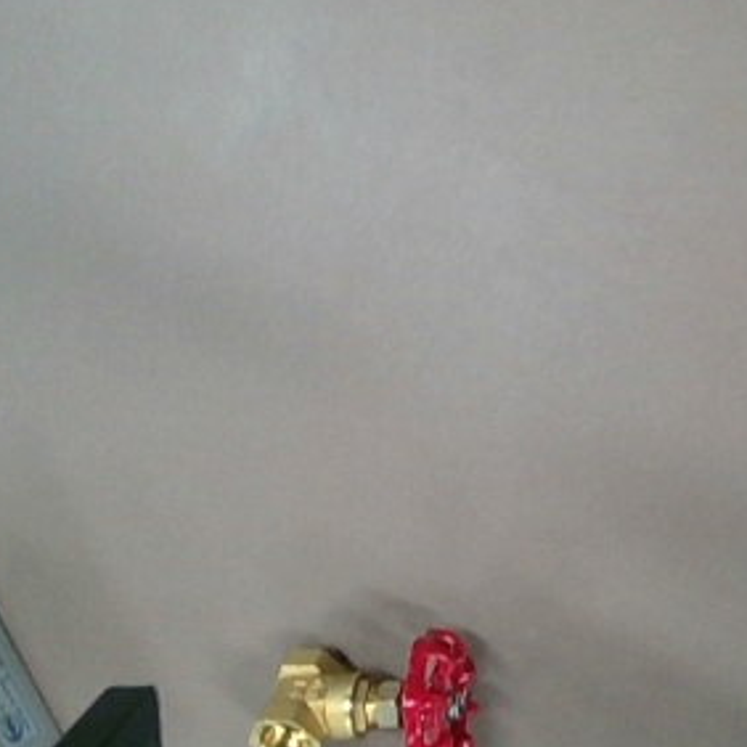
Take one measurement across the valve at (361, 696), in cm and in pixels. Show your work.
Real size ≈ 7.1 cm
Edge pixels: (276, 685), (472, 712)
Apparent size = √((472 − 276)² + (712 − 685)²) = 198 px
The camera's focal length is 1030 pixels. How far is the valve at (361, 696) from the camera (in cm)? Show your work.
Depth = focal length × real size / apparent size = 1030 × 7.1 / 198 = 36.9 cm
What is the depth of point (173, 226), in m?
0.389
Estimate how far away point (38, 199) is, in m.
0.394
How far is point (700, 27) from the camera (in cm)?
36.6
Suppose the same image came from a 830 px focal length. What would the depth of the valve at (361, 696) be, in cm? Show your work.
Depth = focal length × real size / apparent size = 830 × 7.1 / 198 = 29.8 cm
